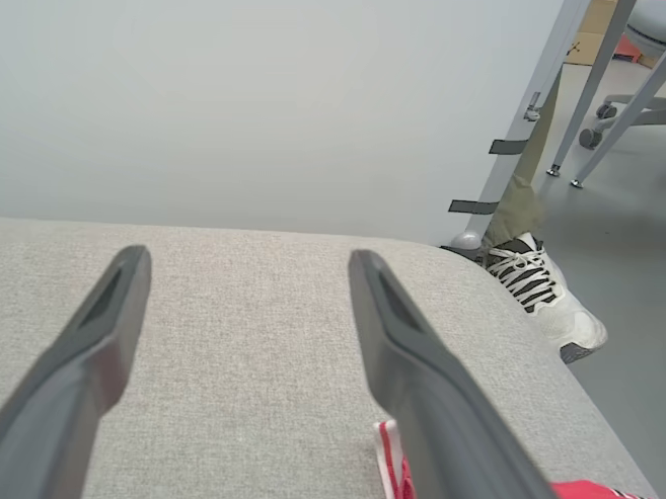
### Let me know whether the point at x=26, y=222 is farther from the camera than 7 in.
Yes.

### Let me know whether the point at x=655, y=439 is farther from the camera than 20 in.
Yes.

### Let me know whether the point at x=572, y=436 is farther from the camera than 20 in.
No.

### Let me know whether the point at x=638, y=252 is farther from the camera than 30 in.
Yes.

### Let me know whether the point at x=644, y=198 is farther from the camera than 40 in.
Yes.

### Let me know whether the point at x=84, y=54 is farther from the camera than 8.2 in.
Yes.

